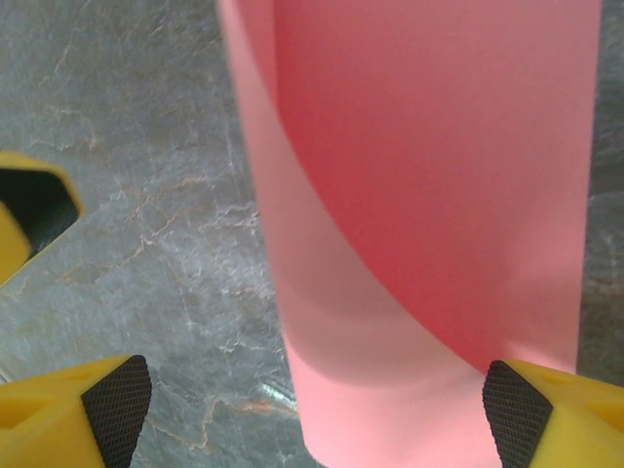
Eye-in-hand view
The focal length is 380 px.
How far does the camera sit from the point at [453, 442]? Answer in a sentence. The distance between the lens and the point at [453, 442] is 12.1 centimetres.
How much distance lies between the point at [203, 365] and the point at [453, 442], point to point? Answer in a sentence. As the crow flies, the point at [203, 365] to the point at [453, 442] is 13.0 centimetres.
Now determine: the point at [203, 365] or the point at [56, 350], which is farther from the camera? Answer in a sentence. Of the point at [203, 365] and the point at [56, 350], the one with the larger depth is the point at [56, 350].
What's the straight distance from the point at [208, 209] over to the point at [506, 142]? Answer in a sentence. The point at [506, 142] lies at a distance from the point at [208, 209] of about 12.2 centimetres.
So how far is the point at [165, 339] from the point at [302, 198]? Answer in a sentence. The 3D distance between the point at [165, 339] and the point at [302, 198] comes to 13.7 centimetres.
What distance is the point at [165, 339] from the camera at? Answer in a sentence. The depth of the point at [165, 339] is 21.8 centimetres.
